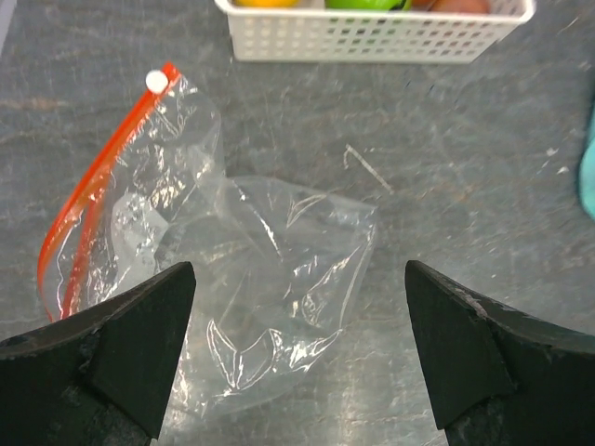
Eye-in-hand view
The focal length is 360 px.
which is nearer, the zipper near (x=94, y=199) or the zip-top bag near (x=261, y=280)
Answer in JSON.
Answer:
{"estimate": "zipper"}
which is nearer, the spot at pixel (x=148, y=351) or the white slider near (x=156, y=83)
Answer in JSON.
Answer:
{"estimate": "spot at pixel (x=148, y=351)"}
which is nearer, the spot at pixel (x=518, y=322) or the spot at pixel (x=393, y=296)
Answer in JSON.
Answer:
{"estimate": "spot at pixel (x=518, y=322)"}
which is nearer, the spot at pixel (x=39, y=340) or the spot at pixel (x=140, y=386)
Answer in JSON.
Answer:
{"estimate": "spot at pixel (x=39, y=340)"}
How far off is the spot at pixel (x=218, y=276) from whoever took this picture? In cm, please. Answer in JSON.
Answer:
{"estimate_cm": 33.9}
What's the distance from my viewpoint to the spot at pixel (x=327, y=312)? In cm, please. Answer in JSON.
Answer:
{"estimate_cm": 34.8}
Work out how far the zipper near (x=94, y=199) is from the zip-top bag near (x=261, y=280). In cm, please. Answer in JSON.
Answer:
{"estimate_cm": 15.7}
